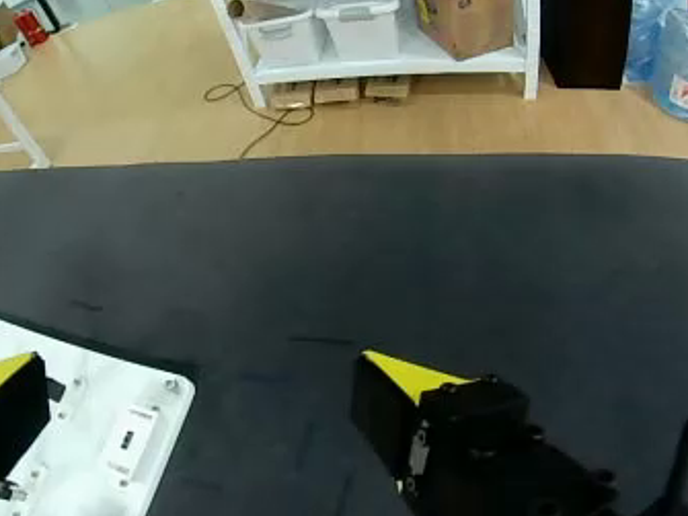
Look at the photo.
| the surface at (233, 114)–the surface at (565, 348) distance | 66.0 inches |
| the surface at (1, 40) range from camera | 99.2 inches |
| nearest to cam (the surface at (111, 35)|the surface at (233, 114)) | The surface at (233, 114) |
| excess range of the surface at (85, 286) relative to the surface at (109, 500) | 4.8 inches |
| farther from lens, the surface at (565, 348) or the surface at (257, 241) | The surface at (257, 241) |
